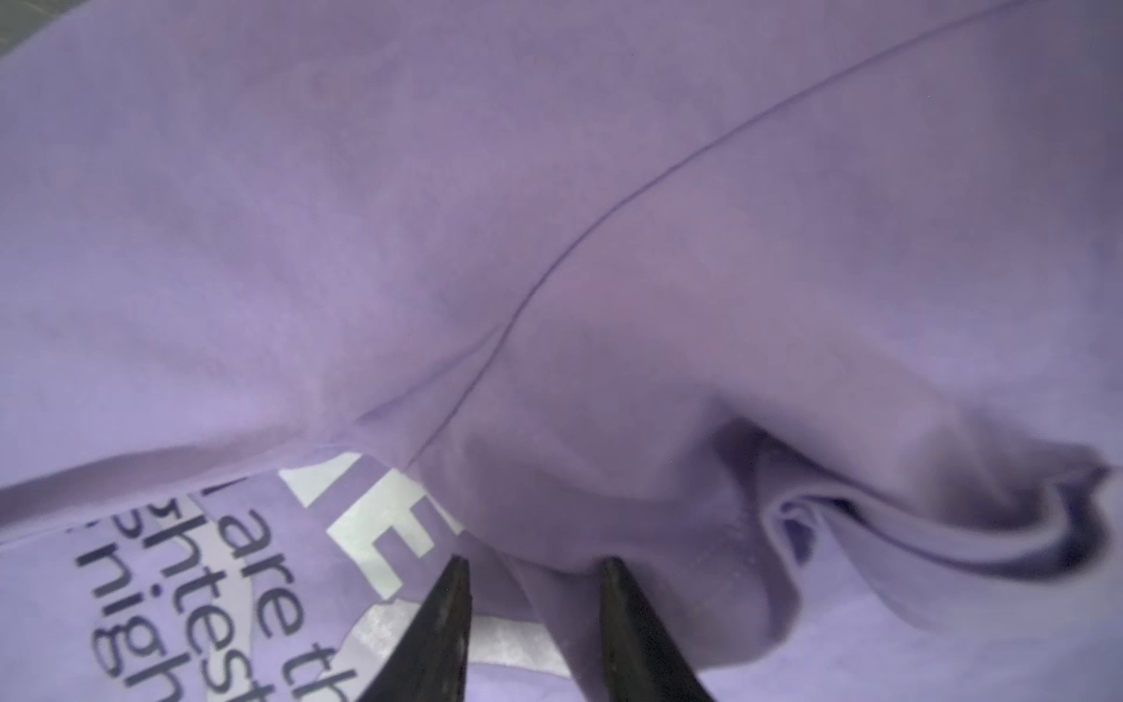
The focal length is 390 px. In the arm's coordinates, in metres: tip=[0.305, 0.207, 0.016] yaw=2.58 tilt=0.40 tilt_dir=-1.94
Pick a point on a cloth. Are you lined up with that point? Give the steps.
Cloth: pixel (684, 274)
Going straight down, the gripper lands at: (533, 569)
Error right in the image ≈ 0.035 m
Error up in the image ≈ 0.067 m
Image right, in the arm's axes = (cos(yaw), sin(yaw)) = (cos(2.58), sin(2.58)) = (-0.846, 0.533)
Image up, in the arm's axes = (-sin(yaw), cos(yaw)) = (-0.533, -0.846)
Move = error right × image right + error up × image up = 0.035 × (-0.846, 0.533) + 0.067 × (-0.533, -0.846) = (-0.065, -0.038) m
New position = tip + move = (0.305, 0.207) + (-0.065, -0.038) = (0.240, 0.169) m
Length of the move = √((-0.065)² + (-0.038)²) = 0.075 m
Lined up (within 0.02 m)? 0.075 ≥ 0.02, so no
